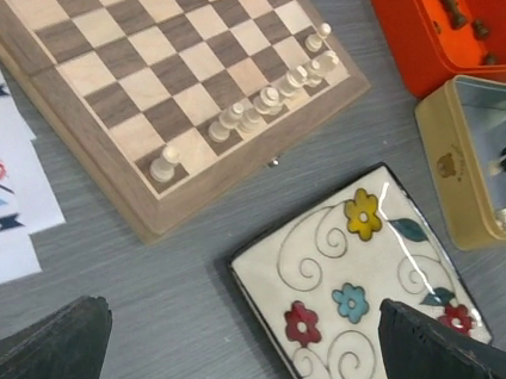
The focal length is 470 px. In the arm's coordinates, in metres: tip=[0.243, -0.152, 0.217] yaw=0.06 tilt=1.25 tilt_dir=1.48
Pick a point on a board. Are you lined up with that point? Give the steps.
Board: at (130, 53)
Spot straight below the gripper: (122, 364)
Gap right in the image ≈ -0.021 m
Gap up in the image ≈ 0.233 m
Image right, in the arm's axes = (cos(yaw), sin(yaw)) = (cos(0.06), sin(0.06)) = (0.998, 0.060)
Image up, in the arm's axes = (-sin(yaw), cos(yaw)) = (-0.060, 0.998)
Move = gap right × image right + gap up × image up = -0.021 × (0.998, 0.060) + 0.233 × (-0.060, 0.998) = (-0.035, 0.231) m
New position = tip + move = (0.243, -0.152) + (-0.035, 0.231) = (0.208, 0.079) m
Length of the move = √((-0.035)² + 0.231²) = 0.234 m
Lined up (within 0.02 m)? 0.234 ≥ 0.02, so no
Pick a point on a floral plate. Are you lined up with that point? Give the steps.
Floral plate: at (316, 277)
Spot straight below the gripper: (122, 364)
Gap right in the image ≈ 0.154 m
Gap up in the image ≈ 0.078 m
Image right, in the arm's axes = (cos(yaw), sin(yaw)) = (cos(0.06), sin(0.06)) = (0.998, 0.060)
Image up, in the arm's axes = (-sin(yaw), cos(yaw)) = (-0.060, 0.998)
Move = gap right × image right + gap up × image up = 0.154 × (0.998, 0.060) + 0.078 × (-0.060, 0.998) = (0.149, 0.087) m
New position = tip + move = (0.243, -0.152) + (0.149, 0.087) = (0.392, -0.065) m
Length of the move = √(0.149² + 0.087²) = 0.173 m
Lined up (within 0.02 m)? 0.173 ≥ 0.02, so no
